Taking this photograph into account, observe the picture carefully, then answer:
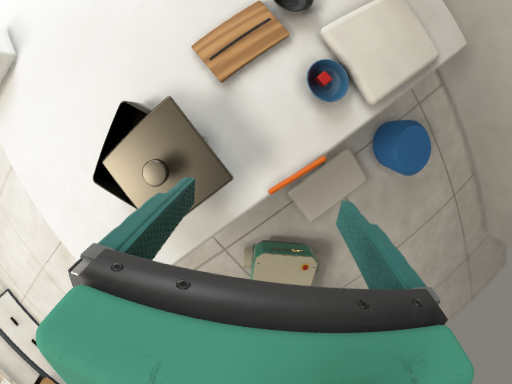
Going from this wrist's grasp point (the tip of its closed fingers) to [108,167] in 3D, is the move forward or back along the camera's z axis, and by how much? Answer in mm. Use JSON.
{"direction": "forward", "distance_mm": 282}

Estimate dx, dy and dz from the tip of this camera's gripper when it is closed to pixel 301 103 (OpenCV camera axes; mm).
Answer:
(106, -236, 376)

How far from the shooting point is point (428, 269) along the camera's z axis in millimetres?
1629

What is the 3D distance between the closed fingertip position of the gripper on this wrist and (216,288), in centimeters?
14.1

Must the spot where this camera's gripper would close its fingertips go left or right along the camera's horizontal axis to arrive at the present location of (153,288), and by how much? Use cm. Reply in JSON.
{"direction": "left", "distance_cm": 4.1}

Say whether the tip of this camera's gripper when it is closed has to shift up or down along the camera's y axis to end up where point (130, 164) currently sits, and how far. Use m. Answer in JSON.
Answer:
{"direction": "up", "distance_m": 0.070}

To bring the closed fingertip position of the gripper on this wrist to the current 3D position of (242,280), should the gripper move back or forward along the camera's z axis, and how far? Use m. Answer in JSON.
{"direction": "back", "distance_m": 0.133}

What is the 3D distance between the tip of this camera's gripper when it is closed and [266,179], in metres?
0.430

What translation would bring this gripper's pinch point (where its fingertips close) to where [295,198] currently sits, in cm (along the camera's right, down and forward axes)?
(21.6, 2.8, 116.1)

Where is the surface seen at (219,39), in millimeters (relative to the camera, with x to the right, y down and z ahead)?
(-91, -380, 515)

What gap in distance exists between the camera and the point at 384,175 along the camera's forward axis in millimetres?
1390

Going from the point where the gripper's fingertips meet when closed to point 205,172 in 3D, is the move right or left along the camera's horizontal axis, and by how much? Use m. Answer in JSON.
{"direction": "left", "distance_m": 0.117}

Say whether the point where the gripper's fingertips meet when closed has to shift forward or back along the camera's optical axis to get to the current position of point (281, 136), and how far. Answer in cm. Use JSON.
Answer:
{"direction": "forward", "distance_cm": 39.8}

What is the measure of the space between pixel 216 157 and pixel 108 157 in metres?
0.259

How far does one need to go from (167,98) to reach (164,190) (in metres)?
0.200

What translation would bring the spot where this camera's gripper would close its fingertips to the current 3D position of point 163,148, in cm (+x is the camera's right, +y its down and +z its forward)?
(-20.8, -10.2, 27.7)

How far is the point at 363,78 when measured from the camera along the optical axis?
53.0 centimetres

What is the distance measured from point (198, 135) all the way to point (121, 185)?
0.220m

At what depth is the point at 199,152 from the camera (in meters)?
0.490

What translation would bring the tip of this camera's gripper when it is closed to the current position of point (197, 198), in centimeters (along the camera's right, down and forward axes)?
(-13.8, 0.5, 30.9)
